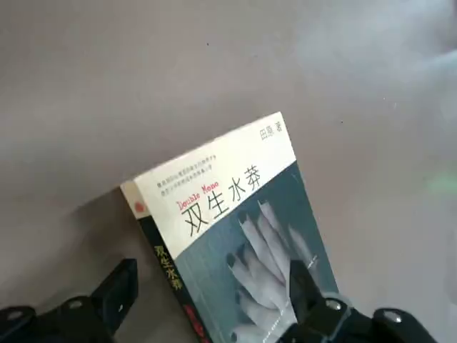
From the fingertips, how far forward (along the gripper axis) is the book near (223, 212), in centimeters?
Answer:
3.6 centimeters.
